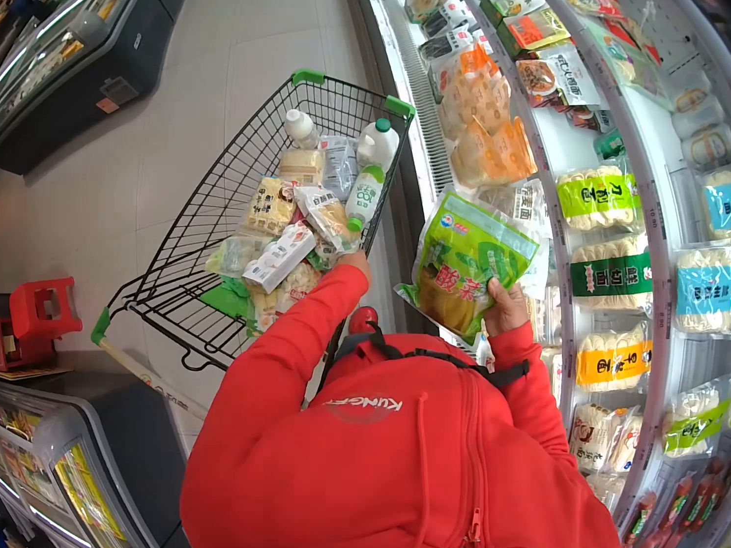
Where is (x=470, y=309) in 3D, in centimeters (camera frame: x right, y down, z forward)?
(16.4, 5.4, 45.4)

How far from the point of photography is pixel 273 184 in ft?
2.715

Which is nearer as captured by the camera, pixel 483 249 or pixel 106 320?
pixel 483 249

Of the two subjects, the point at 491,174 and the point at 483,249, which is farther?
the point at 491,174

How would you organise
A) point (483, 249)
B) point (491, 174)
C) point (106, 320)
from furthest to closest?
point (491, 174) > point (106, 320) > point (483, 249)

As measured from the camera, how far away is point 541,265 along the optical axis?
2.703 feet

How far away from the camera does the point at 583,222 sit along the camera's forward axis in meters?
0.544

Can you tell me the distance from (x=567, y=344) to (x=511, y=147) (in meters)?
0.571

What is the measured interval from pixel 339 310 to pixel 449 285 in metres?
0.185

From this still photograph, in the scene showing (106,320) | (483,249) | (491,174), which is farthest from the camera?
(491,174)

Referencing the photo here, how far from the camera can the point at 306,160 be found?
2.890 ft

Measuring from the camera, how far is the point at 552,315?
2.626 feet

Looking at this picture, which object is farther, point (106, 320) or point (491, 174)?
point (491, 174)

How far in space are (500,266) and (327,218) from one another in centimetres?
52.1

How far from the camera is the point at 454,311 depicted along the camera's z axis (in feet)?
1.506

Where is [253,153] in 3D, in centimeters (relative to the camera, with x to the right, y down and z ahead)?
(-29.9, -33.3, 74.3)

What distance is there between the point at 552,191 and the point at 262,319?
77.4 cm

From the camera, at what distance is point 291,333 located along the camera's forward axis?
427mm

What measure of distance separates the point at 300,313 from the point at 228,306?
1.083 ft

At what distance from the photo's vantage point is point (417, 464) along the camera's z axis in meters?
0.184

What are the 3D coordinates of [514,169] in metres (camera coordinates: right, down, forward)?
(0.441, -0.308, 0.778)

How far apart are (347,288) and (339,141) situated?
57.4cm

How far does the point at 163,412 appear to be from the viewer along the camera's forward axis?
829 mm
